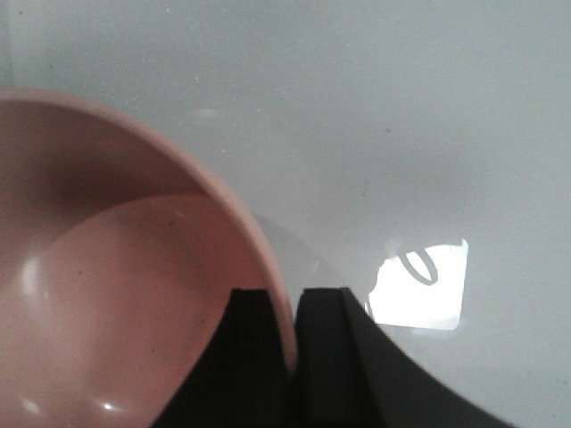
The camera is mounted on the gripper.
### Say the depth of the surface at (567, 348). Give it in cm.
The depth is 17.8 cm.

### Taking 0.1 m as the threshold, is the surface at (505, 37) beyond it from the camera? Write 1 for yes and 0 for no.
1

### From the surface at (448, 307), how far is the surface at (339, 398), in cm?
12.1 cm

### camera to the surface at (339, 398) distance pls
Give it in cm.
7.5 cm.

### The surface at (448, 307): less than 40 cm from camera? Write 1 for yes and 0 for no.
1

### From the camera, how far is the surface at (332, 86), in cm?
It's about 17.2 cm away.

